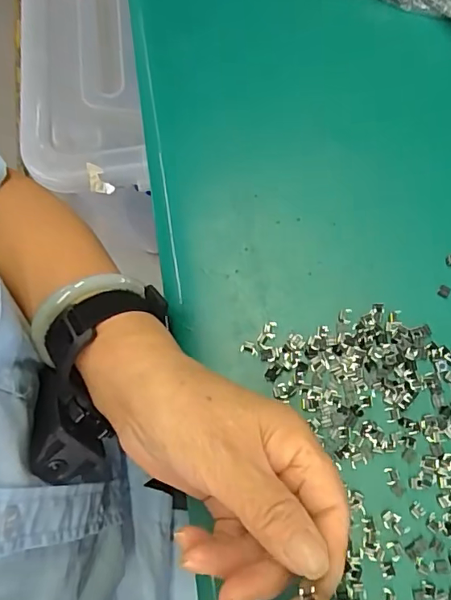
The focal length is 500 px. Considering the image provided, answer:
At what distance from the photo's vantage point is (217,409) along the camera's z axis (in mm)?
217

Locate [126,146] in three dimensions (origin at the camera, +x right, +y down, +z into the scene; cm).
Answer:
(-13.9, -22.5, 76.9)

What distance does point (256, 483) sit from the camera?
0.20 metres

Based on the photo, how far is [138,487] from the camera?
0.41 meters

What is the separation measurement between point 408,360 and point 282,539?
4.97 inches

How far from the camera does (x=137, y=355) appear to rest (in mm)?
240

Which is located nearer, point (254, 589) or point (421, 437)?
point (254, 589)

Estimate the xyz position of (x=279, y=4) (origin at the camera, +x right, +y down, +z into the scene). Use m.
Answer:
(0.043, -0.223, 0.376)

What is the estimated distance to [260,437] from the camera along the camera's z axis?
21.3 cm

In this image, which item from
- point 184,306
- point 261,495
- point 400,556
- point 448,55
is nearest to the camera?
point 261,495

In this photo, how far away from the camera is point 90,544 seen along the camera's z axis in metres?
0.31

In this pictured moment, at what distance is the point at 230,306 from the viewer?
0.991ft

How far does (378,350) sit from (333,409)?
0.142ft

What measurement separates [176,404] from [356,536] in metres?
0.12

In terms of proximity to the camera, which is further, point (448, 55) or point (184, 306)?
point (448, 55)

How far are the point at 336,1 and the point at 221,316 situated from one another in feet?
0.84

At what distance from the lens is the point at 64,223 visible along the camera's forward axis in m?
0.33

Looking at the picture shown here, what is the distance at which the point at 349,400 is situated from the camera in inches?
10.66

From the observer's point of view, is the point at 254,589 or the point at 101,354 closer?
the point at 254,589

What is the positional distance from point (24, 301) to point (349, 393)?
0.19 meters

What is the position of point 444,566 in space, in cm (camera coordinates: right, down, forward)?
(11.4, 13.9, 24.1)

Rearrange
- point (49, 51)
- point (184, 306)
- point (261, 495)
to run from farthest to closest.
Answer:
point (49, 51)
point (184, 306)
point (261, 495)

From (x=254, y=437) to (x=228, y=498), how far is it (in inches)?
1.03
